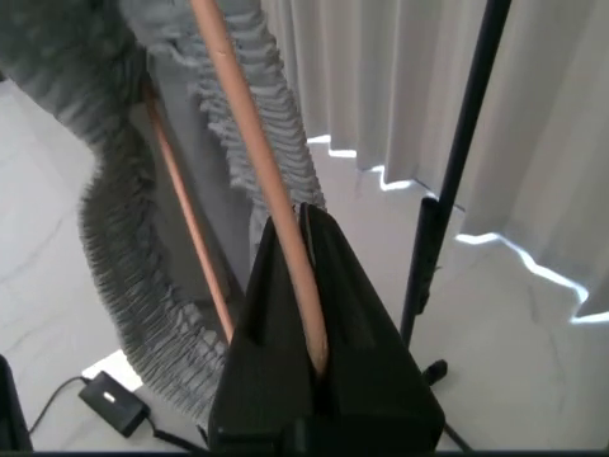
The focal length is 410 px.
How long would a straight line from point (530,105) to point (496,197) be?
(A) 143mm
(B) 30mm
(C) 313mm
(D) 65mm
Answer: C
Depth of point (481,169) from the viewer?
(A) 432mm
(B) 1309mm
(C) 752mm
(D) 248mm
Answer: B
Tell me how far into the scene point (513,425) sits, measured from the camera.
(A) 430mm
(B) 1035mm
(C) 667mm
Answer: B
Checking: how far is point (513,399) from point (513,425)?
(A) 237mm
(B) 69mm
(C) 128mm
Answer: B
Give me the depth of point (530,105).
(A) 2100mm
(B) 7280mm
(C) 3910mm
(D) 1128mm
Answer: D
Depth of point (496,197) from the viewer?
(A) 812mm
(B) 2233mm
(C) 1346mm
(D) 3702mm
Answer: C
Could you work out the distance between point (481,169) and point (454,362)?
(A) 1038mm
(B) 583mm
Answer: B
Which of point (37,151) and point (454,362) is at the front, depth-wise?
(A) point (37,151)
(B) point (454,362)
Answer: B
